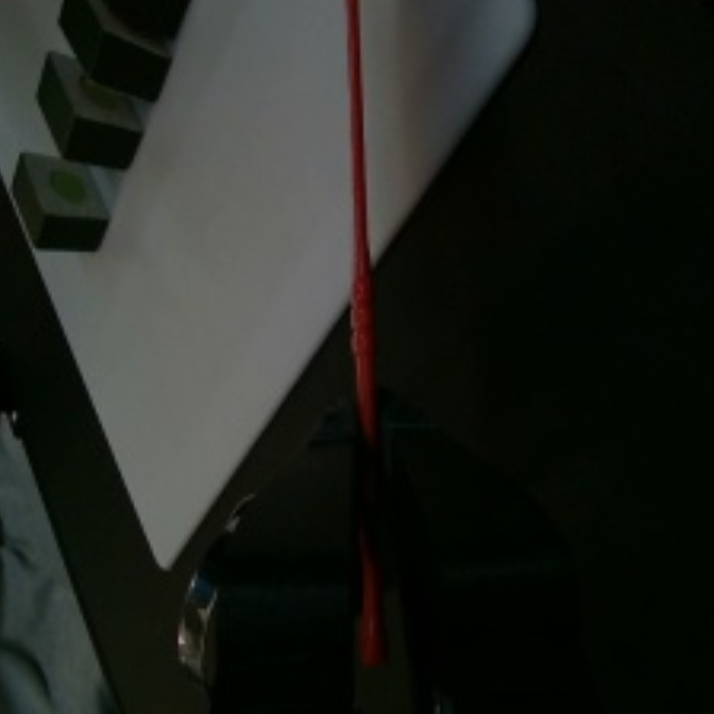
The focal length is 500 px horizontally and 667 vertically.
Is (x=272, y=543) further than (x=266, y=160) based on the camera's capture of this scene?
No

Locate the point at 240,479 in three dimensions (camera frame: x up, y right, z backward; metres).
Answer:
(-0.044, -0.055, -0.235)

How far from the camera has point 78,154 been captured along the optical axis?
242 mm

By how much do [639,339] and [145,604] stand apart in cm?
27.3

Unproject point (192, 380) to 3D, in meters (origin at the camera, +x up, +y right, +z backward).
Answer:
(-0.009, -0.083, -0.248)

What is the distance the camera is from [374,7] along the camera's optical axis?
0.593 ft

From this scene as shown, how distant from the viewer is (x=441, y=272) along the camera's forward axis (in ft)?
0.572

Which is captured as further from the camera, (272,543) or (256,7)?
(256,7)

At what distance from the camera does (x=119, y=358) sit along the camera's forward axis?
28.2 centimetres

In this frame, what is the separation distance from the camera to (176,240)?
248 mm

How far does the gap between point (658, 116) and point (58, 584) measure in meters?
0.410

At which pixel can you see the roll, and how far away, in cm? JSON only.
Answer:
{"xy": [84, 87], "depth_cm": 24.2}

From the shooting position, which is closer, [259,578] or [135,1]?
[259,578]

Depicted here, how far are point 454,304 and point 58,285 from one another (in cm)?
26.8

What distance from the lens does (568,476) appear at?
0.511 feet

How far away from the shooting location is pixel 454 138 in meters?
0.168

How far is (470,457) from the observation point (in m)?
0.101

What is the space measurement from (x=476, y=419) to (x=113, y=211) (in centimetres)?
22.2
